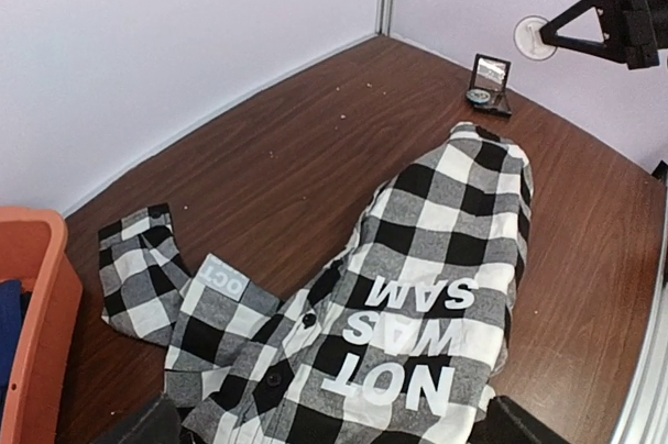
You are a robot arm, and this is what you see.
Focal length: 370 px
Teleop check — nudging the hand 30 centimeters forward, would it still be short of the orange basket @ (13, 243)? no
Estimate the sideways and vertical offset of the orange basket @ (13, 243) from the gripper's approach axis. 37.1 centimeters to the left / 6.3 centimeters down
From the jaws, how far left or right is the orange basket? 37.1 centimeters to the left
